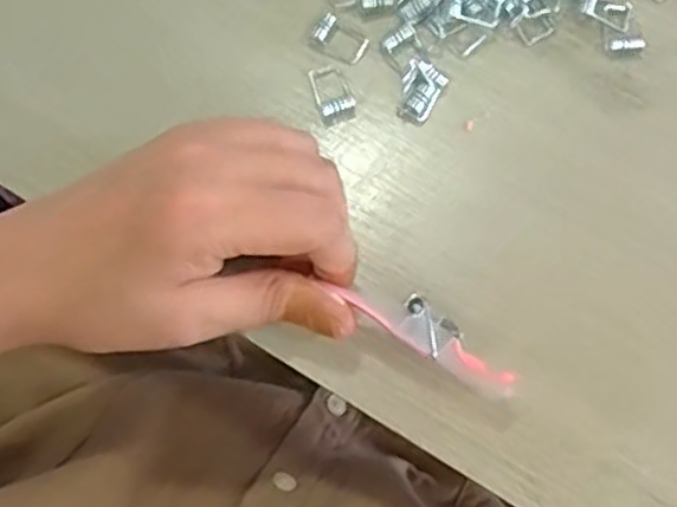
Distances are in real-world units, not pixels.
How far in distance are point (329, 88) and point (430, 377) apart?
0.120 meters

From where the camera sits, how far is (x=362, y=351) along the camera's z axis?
11.42 inches

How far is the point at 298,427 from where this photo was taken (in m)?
0.409

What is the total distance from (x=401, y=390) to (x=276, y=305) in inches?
2.25

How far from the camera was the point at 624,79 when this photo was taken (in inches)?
12.30

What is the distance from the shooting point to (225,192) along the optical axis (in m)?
0.243

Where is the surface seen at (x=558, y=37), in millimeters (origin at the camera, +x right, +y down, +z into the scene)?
(91, -90, 317)

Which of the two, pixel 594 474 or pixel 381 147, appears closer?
pixel 594 474

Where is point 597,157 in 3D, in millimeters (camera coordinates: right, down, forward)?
(102, -38, 305)

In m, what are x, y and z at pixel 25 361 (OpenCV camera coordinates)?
(-0.165, 0.056, 0.435)

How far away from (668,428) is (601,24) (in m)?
0.162

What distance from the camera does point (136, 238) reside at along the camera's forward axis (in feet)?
0.809

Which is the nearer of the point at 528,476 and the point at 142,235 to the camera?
the point at 142,235

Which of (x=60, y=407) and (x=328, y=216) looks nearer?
(x=328, y=216)

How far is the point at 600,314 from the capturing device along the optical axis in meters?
0.290

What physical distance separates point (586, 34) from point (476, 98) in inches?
2.15

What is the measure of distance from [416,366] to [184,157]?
0.111 m

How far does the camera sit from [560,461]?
27.8 cm

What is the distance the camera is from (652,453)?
0.276 metres

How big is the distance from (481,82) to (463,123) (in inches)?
0.77

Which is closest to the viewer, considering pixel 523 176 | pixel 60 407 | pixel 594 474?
pixel 594 474

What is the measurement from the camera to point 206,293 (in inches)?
10.07

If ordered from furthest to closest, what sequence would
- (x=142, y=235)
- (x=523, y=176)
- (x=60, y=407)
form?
(x=60, y=407) > (x=523, y=176) > (x=142, y=235)
